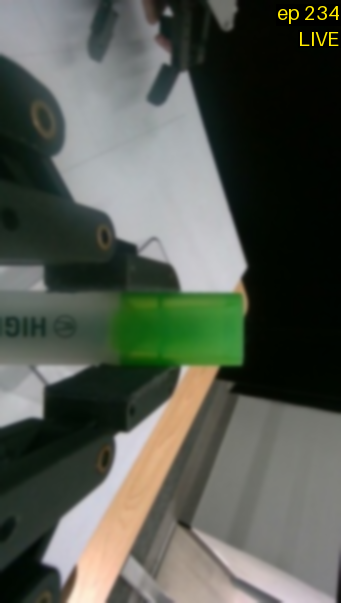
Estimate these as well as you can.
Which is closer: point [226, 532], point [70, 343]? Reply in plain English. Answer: Point [70, 343].
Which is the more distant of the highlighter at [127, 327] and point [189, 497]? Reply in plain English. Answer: Point [189, 497] is further away.
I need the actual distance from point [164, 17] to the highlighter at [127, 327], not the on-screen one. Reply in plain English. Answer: About 0.368 metres.
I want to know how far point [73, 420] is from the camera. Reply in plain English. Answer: Approximately 0.076 metres.
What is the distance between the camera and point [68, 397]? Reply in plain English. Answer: Somewhere near 0.077 metres.
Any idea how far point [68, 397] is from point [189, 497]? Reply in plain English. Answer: Looks like 1.690 metres.
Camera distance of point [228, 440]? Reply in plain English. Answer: The depth is 1.636 metres.
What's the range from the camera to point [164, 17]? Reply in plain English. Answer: Its depth is about 0.312 metres.
